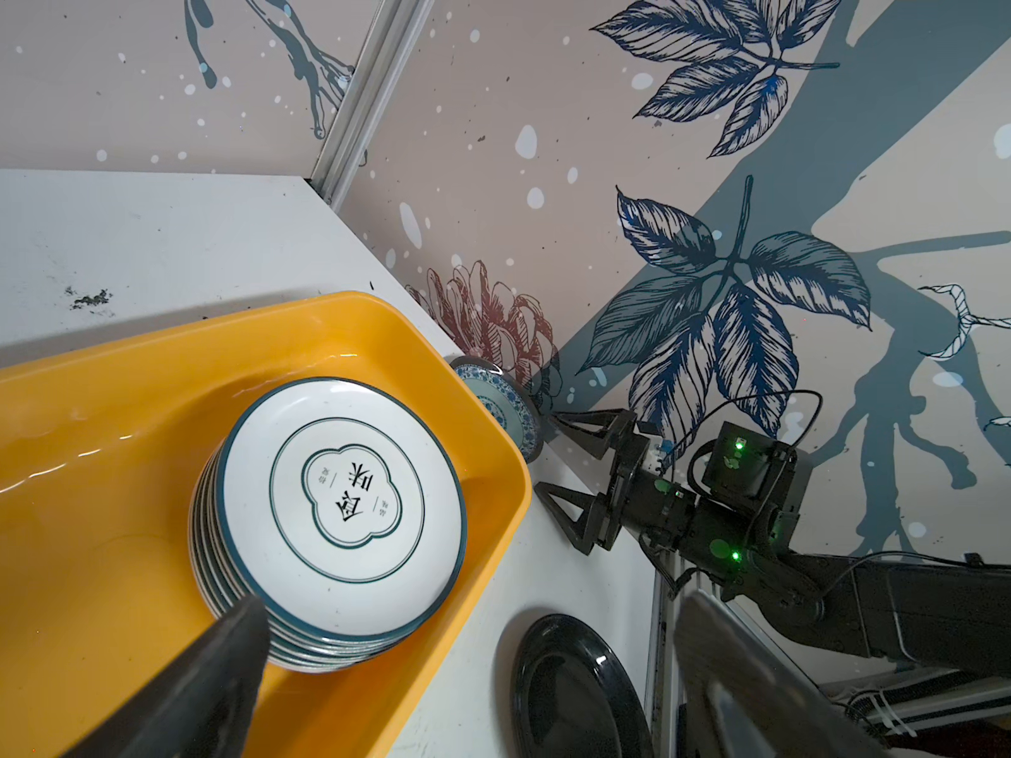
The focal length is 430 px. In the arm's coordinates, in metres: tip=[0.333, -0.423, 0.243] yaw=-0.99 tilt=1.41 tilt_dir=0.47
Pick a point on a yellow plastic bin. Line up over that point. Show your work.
Yellow plastic bin: pixel (32, 469)
Spot straight below the gripper: below the image
Gap right in the image ≈ -0.153 m
Gap up in the image ≈ 0.111 m
Image right, in the arm's axes = (cos(yaw), sin(yaw)) = (cos(-0.99), sin(-0.99)) = (0.549, -0.836)
Image up, in the arm's axes = (-sin(yaw), cos(yaw)) = (0.836, 0.549)
Move = gap right × image right + gap up × image up = -0.153 × (0.549, -0.836) + 0.111 × (0.836, 0.549) = (0.009, 0.189) m
New position = tip + move = (0.333, -0.423) + (0.009, 0.189) = (0.342, -0.234) m
Distance to move = √(0.009² + 0.189²) = 0.189 m
Lined up before moving (within 0.02 m)? 0.189 ≥ 0.02, so no
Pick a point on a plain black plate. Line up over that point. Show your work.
Plain black plate: pixel (575, 709)
Spot straight below the gripper: below the image
Gap right in the image ≈ 0.255 m
Gap up in the image ≈ 0.072 m
Image right, in the arm's axes = (cos(yaw), sin(yaw)) = (cos(-0.99), sin(-0.99)) = (0.549, -0.836)
Image up, in the arm's axes = (-sin(yaw), cos(yaw)) = (0.836, 0.549)
Move = gap right × image right + gap up × image up = 0.255 × (0.549, -0.836) + 0.072 × (0.836, 0.549) = (0.200, -0.174) m
New position = tip + move = (0.333, -0.423) + (0.200, -0.174) = (0.533, -0.597) m
Distance to move = √(0.200² + (-0.174)²) = 0.265 m
Lined up before moving (within 0.02 m)? 0.265 ≥ 0.02, so no
